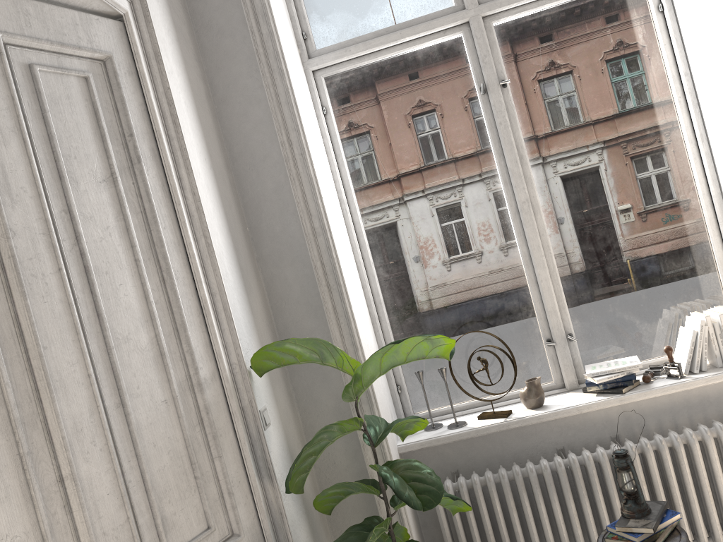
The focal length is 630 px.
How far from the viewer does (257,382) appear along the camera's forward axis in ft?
7.91

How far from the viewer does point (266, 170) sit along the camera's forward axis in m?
2.78

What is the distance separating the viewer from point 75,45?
1.90m

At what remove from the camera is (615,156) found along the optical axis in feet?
10.1

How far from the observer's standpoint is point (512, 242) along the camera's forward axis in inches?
124

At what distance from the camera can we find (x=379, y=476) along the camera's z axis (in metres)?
2.29

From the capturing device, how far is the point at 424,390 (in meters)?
3.09

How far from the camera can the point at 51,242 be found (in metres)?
1.69

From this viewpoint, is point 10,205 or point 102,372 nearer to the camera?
point 10,205

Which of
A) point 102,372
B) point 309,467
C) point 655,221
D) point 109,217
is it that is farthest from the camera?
point 655,221

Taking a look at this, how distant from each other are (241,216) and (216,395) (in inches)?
37.5

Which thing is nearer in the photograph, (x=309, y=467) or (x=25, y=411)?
(x=25, y=411)

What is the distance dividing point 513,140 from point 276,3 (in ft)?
4.27

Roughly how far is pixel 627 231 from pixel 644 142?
0.44 m

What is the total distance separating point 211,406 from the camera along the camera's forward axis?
204 centimetres

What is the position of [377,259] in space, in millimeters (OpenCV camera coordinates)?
(82, -88, 3244)

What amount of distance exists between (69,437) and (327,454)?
1.38 metres

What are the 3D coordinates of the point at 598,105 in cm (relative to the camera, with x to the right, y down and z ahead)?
(116, -84, 307)

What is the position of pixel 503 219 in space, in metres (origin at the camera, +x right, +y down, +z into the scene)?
(0.72, -0.28, 3.15)

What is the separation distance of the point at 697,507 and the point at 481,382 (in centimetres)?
105

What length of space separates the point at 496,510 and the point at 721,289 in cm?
153

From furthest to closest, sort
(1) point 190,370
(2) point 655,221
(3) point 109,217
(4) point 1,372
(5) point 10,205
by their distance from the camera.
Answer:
(2) point 655,221, (1) point 190,370, (3) point 109,217, (5) point 10,205, (4) point 1,372

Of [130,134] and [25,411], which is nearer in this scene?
[25,411]
